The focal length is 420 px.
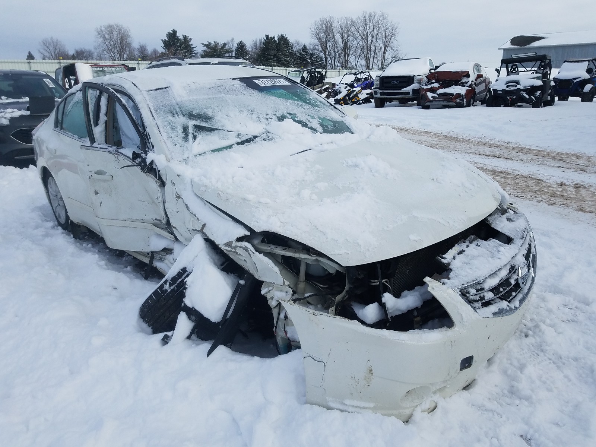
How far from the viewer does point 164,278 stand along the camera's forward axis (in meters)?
2.60

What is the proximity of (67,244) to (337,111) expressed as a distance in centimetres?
306

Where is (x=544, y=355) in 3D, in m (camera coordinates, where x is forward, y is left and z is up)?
(2.44, -1.42, -0.76)

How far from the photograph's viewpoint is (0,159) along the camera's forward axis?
7156 millimetres

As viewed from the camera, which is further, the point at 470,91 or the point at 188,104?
the point at 470,91

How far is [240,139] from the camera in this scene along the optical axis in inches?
119

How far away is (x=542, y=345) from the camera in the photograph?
251 cm

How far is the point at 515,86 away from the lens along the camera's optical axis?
13.0 metres

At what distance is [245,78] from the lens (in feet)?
12.2

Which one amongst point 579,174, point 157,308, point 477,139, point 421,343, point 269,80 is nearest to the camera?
point 421,343

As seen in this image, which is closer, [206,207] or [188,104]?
[206,207]

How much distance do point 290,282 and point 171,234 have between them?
44.5 inches

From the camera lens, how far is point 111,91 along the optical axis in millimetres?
3316

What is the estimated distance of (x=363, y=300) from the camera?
2238 millimetres

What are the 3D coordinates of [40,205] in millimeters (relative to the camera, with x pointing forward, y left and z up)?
(5703, 3467, 243)

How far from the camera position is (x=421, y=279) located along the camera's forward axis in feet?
7.72

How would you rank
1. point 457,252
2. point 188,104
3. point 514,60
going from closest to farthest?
point 457,252 → point 188,104 → point 514,60

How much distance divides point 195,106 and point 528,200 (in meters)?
4.14

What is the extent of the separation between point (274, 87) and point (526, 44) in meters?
56.2

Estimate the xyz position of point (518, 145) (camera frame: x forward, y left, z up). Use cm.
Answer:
(852, -443, 157)

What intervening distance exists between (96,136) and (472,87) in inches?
521

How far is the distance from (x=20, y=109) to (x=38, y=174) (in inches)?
129

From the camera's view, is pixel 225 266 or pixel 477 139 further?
pixel 477 139
